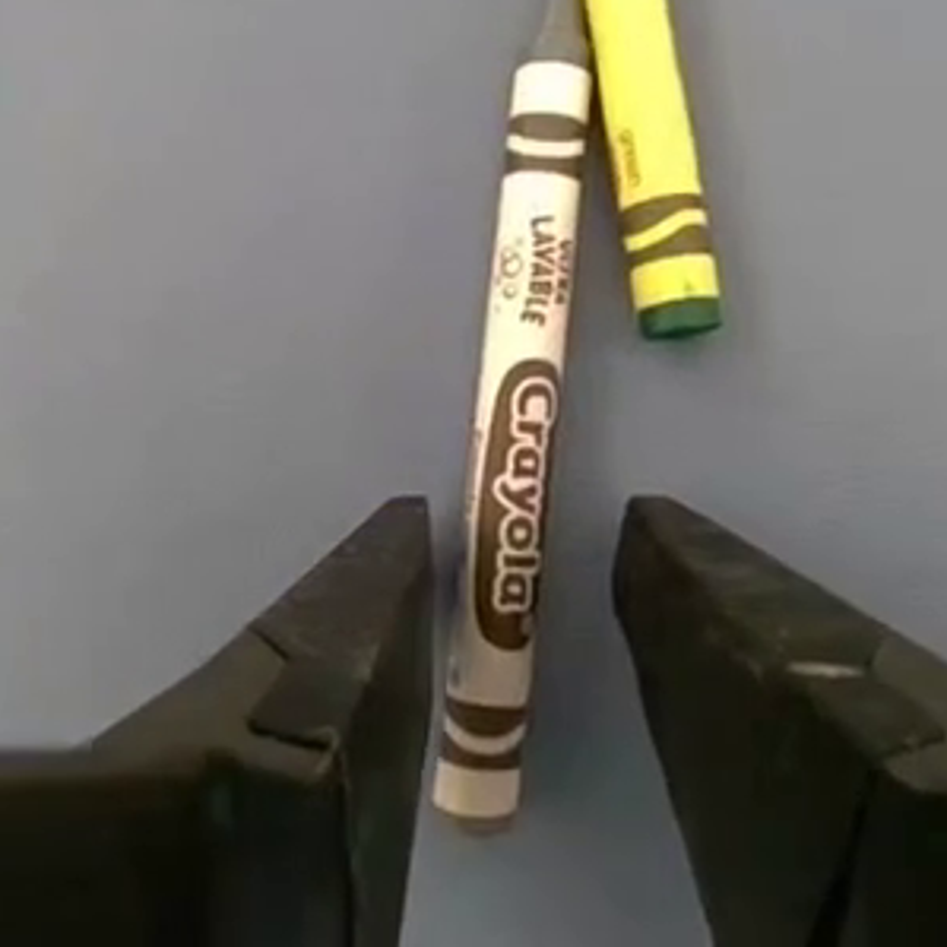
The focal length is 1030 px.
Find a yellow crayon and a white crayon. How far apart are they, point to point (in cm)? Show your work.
Yellow crayon: pixel (622, 77), depth ≈ 10.3 cm
White crayon: pixel (511, 521), depth ≈ 10.0 cm
Offset across the image ≈ 4.5 cm
Depth offset = 10.3 - 10.0 = 0.3 cm
Distance = sqrt(offset across the image^2 + depth offset^2) = sqrt(4.5^2 + 0.3^2) = 4.5 cm
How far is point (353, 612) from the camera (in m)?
0.075
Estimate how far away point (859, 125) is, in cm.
10.3
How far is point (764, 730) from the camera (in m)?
0.072
